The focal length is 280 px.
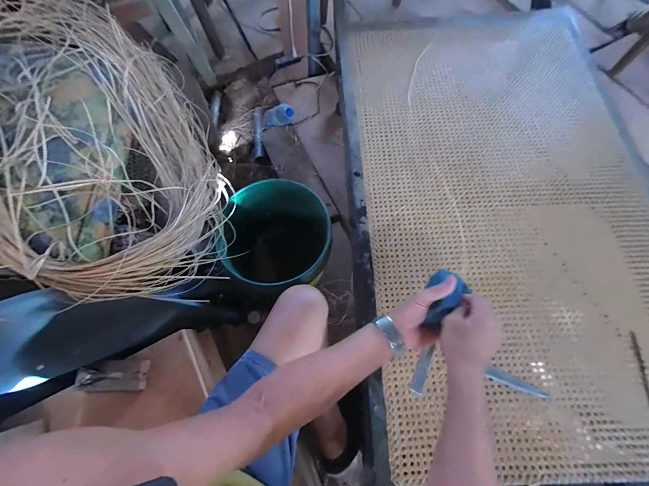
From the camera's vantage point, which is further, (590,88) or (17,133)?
(590,88)

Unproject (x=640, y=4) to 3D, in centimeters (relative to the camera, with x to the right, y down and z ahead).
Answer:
(160.7, -121.4, 140.9)

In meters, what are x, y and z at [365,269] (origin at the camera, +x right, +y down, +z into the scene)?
(0.092, 0.059, 0.624)

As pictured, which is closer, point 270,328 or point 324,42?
point 270,328

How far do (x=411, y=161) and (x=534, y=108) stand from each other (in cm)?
39.8

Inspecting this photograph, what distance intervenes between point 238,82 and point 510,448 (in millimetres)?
1662

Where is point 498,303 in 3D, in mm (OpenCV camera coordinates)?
(369, 129, 588)

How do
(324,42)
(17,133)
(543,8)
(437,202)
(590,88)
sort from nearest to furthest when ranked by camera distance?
1. (17,133)
2. (437,202)
3. (590,88)
4. (543,8)
5. (324,42)

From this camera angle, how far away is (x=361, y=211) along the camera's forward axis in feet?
2.202

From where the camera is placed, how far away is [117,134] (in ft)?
1.659

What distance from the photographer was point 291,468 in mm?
489

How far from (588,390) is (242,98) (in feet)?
5.246

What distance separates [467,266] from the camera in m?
0.621

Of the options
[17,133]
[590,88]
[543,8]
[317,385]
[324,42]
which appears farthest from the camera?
[324,42]

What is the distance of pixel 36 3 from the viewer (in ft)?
1.825

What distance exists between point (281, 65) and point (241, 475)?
137.6 centimetres

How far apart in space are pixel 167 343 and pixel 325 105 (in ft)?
3.613

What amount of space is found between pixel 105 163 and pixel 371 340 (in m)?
0.528

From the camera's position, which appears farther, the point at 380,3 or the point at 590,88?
the point at 380,3

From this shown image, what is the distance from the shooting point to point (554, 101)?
2.548ft

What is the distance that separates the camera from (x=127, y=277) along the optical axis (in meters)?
0.475

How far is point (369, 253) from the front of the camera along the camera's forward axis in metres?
0.632

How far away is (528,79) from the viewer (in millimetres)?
824
